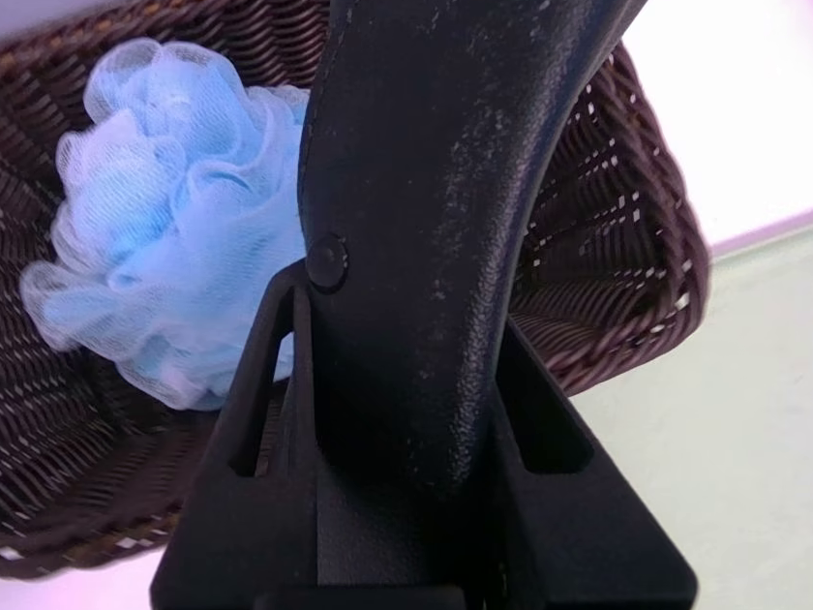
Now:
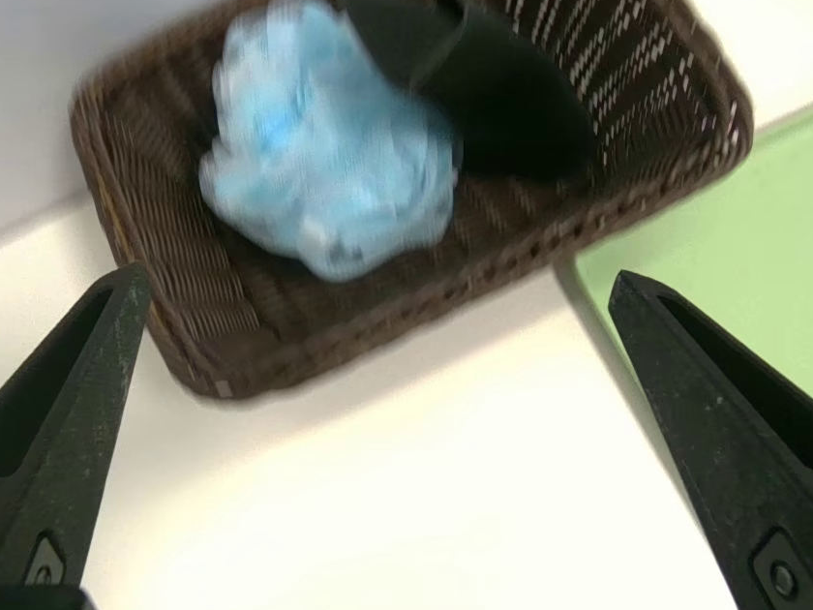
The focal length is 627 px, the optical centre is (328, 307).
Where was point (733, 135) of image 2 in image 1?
[681, 299]
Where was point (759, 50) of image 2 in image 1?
[735, 147]
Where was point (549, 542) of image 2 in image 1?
out of view
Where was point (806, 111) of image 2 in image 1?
[775, 232]
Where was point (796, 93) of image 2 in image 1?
[767, 206]
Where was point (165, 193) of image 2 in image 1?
out of view
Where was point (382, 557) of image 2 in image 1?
out of view
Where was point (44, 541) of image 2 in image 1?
on the gripper
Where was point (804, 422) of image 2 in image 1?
on the gripper
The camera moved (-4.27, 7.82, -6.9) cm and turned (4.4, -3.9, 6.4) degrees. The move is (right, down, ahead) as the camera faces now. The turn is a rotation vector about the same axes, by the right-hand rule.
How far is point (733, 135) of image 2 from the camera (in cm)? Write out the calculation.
Same point in image 1: (681, 299)
Lens distortion: small
With the camera's turn undone = (681, 299) rotated by (-4.4, 3.9, -6.4) degrees = (739, 304)
Shift in y = 304 - 135 = 169 px
Pixels from centre = 304 - 307 = -3 px
Depth = (focal length × move down - pixels from centre × move ahead) / shift = (627 × 7.82 - (-3) × (-6.9)) / 169 = (4903.14 - 20.7) / 169 = 4882.44 / 169 = 28.9 cm
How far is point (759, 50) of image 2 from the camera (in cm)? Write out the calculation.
Same point in image 1: (735, 147)
Lens distortion: small
With the camera's turn undone = (735, 147) rotated by (-4.4, 3.9, -6.4) degrees = (771, 143)
Shift in y = 143 - 50 = 93 px
Pixels from centre = 143 - 307 = -164 px
Depth = (focal length × move down - pixels from centre × move ahead) / shift = (627 × 7.82 - (-164) × (-6.9)) / 93 = (4903.14 - 1131.6) / 93 = 3771.54 / 93 = 40.6 cm
